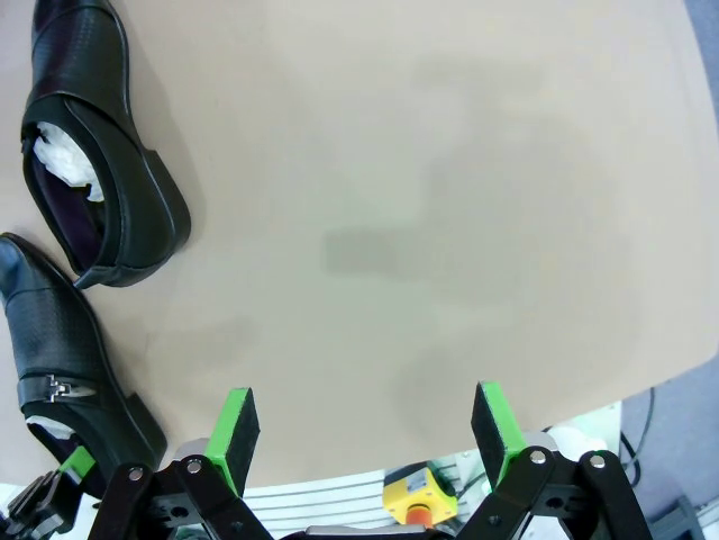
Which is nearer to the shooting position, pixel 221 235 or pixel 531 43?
pixel 531 43

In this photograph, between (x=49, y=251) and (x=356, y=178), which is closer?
(x=356, y=178)

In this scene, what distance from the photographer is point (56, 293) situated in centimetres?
28.9

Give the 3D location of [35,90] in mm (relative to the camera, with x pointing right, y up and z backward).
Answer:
(-199, 115, -173)

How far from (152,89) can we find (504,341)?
32.7 centimetres

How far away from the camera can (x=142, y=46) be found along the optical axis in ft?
0.78

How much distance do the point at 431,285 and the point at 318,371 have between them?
4.47 inches

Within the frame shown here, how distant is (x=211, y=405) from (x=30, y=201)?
25.8 cm

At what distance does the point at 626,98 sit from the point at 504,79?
96 millimetres

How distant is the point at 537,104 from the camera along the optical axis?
0.24m

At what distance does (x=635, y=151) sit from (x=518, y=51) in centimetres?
11.3

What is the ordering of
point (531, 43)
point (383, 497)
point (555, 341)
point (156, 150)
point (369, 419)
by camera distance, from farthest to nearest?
point (383, 497) → point (369, 419) → point (555, 341) → point (156, 150) → point (531, 43)

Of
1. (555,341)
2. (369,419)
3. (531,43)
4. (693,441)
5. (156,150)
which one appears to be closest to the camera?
(531,43)

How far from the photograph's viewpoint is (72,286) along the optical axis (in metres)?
0.31

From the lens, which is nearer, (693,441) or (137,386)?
(137,386)

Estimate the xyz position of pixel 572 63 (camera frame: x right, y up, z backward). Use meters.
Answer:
(0.145, 0.147, -0.226)

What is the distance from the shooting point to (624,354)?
0.30 meters

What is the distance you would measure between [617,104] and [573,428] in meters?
0.40

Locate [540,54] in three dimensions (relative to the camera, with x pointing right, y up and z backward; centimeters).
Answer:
(12.1, 15.0, -22.6)

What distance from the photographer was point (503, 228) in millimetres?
270

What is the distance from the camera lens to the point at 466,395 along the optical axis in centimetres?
31.8

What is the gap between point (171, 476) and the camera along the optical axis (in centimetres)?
8.6

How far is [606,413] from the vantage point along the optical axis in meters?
0.46
